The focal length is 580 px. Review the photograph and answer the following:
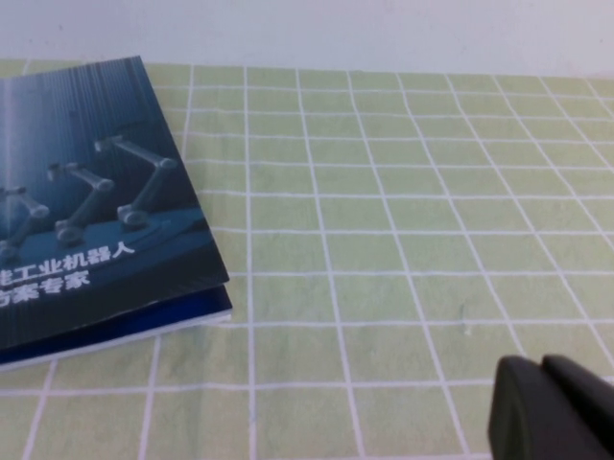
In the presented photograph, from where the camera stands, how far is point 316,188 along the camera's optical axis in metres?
0.429

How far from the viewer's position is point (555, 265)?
390mm

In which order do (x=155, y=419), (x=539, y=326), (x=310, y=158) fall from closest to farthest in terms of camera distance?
(x=155, y=419)
(x=539, y=326)
(x=310, y=158)

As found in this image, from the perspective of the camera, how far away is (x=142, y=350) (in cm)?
30.6

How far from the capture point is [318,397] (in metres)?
0.296

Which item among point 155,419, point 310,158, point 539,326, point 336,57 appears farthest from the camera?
point 336,57

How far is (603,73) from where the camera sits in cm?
60.9

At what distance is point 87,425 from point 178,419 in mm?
41

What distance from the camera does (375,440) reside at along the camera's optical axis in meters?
0.282

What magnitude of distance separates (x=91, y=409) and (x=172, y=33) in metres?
0.383

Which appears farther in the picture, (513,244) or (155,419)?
(513,244)

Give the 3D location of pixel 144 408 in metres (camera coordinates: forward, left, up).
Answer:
(0.281, 0.077, -0.079)

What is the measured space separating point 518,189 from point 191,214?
252 millimetres

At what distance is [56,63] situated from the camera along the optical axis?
1.787ft

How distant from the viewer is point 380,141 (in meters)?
0.486

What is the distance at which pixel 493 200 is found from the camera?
17.20 inches

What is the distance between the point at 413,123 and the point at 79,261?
1.018 feet

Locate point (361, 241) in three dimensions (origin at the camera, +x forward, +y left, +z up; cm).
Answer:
(38.9, -3.8, 0.1)

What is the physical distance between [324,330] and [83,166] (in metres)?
0.203

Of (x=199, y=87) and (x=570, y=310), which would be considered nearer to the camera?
(x=570, y=310)

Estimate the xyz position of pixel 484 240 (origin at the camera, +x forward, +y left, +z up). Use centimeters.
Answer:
(40.2, -12.4, 0.2)

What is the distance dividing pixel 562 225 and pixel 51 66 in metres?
0.459
